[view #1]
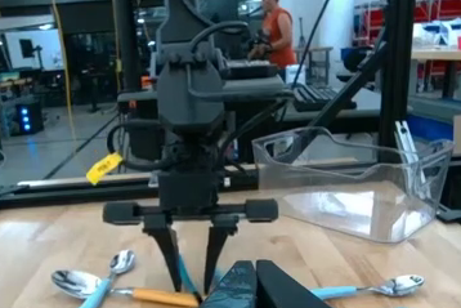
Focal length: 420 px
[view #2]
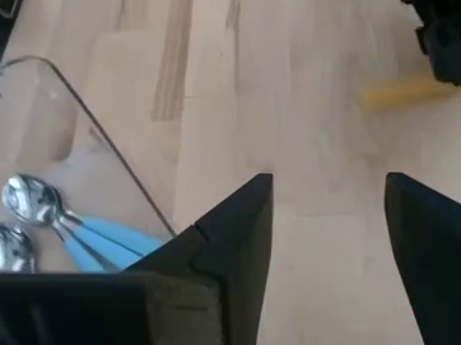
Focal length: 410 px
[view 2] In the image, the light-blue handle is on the left.
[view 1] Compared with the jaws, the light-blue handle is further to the right in the image.
